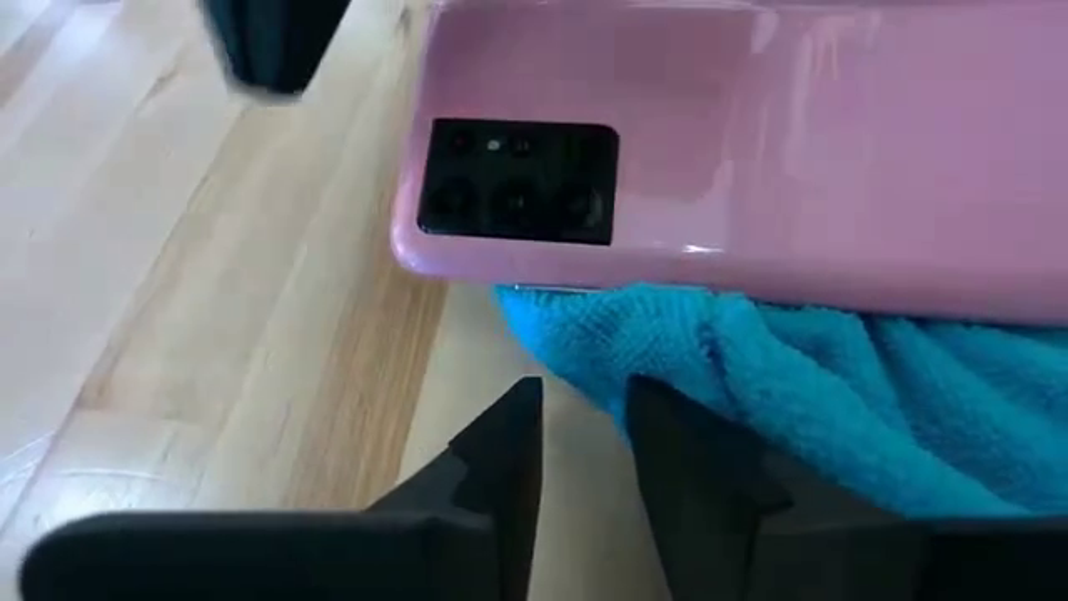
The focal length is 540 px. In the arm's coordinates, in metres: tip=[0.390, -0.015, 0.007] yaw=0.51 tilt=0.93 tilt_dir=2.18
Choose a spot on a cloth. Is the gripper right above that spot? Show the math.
Cloth: at (913, 403)
Going straight down, the gripper lands at: (588, 400)
Gap right in the image ~ 0.057 m
Gap up in the image ~ -0.006 m
Image right, in the arm's axes = (cos(yaw), sin(yaw)) = (cos(0.51), sin(0.51)) = (0.873, 0.488)
Image up, in the arm's axes = (-sin(yaw), cos(yaw)) = (-0.488, 0.873)
Move = gap right * image right + gap up * image up = 0.057 * (0.873, 0.488) + (-0.006) * (-0.488, 0.873) = (0.053, 0.023) m
Target = tip + move = (0.390, -0.015) + (0.053, 0.023) = (0.443, 0.008) m
Length of the move = sqrt(0.053**2 + 0.023**2) = 0.058 m
Lined up (within 0.02 m)? 0.058 >= 0.02, so no
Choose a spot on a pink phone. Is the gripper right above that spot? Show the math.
Pink phone: at (791, 152)
Going straight down, the gripper lands at: (588, 400)
Gap right in the image ~ 0.043 m
Gap up in the image ~ 0.040 m
Image right, in the arm's axes = (cos(yaw), sin(yaw)) = (cos(0.51), sin(0.51)) = (0.873, 0.488)
Image up, in the arm's axes = (-sin(yaw), cos(yaw)) = (-0.488, 0.873)
Move = gap right * image right + gap up * image up = 0.043 * (0.873, 0.488) + 0.040 * (-0.488, 0.873) = (0.018, 0.056) m
Target = tip + move = (0.390, -0.015) + (0.018, 0.056) = (0.408, 0.041) m
Length of the move = sqrt(0.018**2 + 0.056**2) = 0.059 m
Lined up (within 0.02 m)? 0.059 >= 0.02, so no
